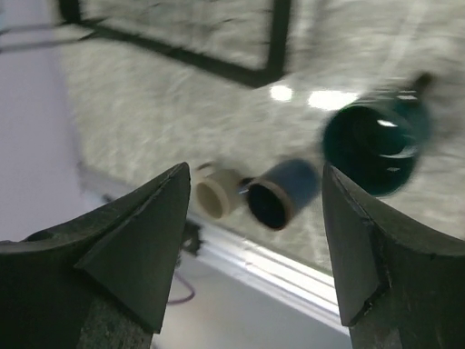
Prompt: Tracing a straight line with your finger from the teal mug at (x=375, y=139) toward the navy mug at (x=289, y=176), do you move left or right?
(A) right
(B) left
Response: B

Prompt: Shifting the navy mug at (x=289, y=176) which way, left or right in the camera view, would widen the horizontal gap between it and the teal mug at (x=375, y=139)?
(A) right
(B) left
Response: B

